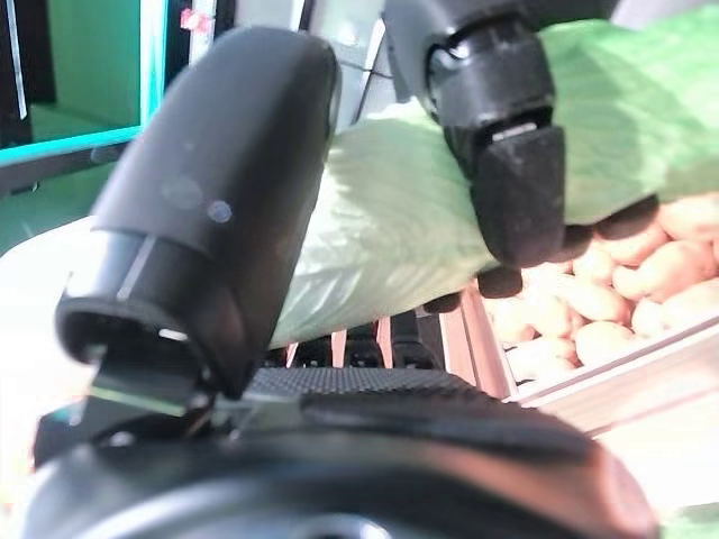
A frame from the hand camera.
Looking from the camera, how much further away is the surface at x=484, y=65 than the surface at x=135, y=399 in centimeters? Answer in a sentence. How much farther the surface at x=484, y=65 is than the surface at x=135, y=399 from the camera: 4.2 cm.
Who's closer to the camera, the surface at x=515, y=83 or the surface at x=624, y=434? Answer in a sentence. Between the surface at x=515, y=83 and the surface at x=624, y=434, the lens is nearest to the surface at x=515, y=83.
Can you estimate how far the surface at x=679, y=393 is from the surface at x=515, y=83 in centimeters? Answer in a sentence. The surface at x=515, y=83 and the surface at x=679, y=393 sit about 41.8 cm from each other.
